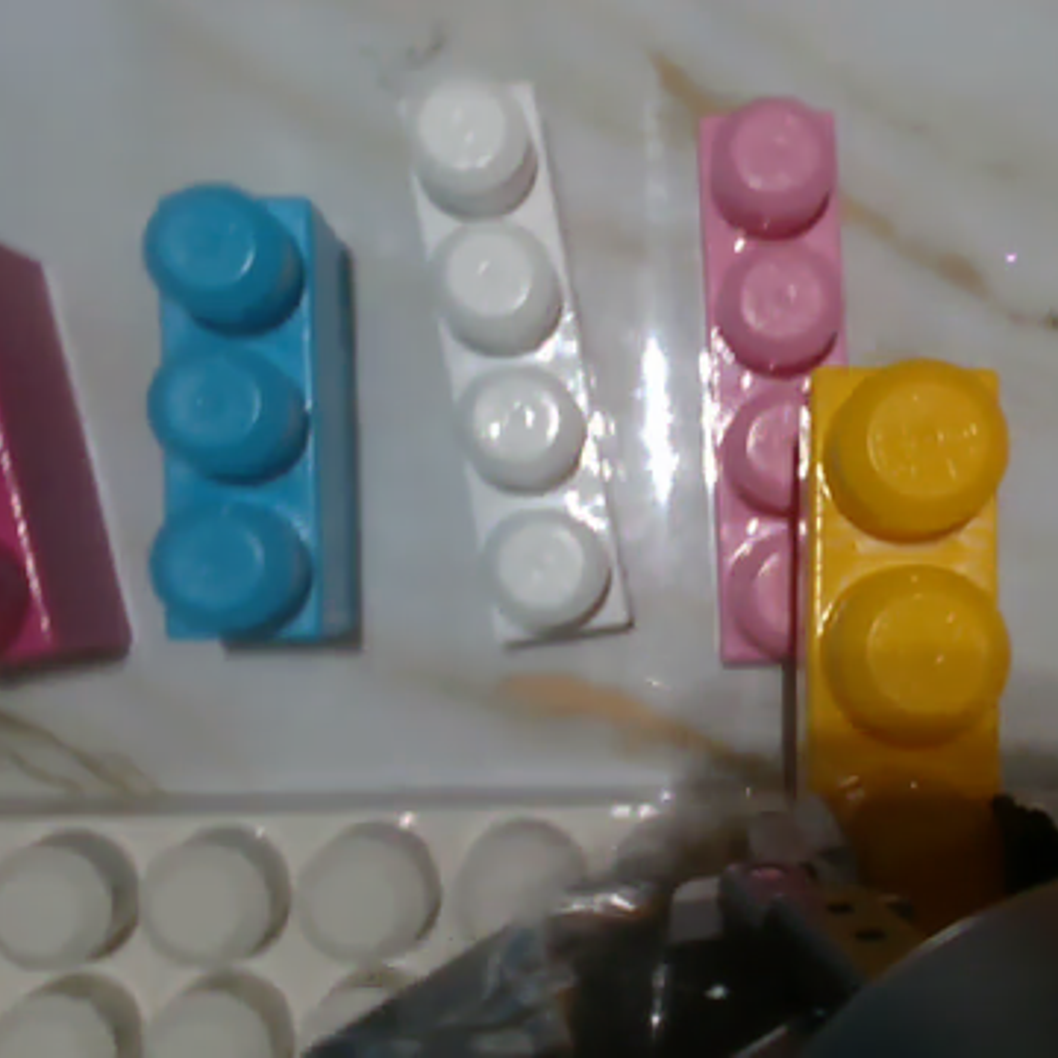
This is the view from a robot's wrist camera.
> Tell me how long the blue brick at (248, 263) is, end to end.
I'd say 8.7 centimeters.
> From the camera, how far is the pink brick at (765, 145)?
27.9 centimeters from the camera.
